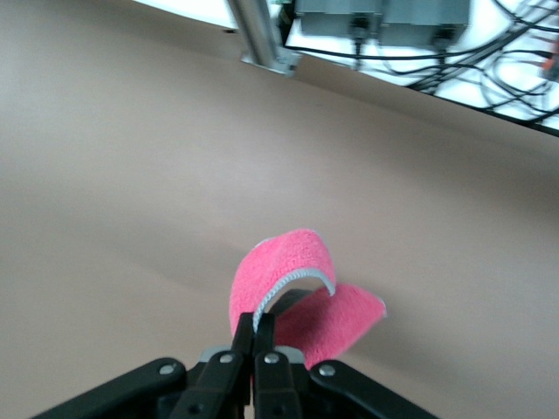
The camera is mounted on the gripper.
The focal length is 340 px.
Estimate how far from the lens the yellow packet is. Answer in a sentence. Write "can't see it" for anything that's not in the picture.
can't see it
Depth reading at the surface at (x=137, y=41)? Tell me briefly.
Approximately 57.6 cm.
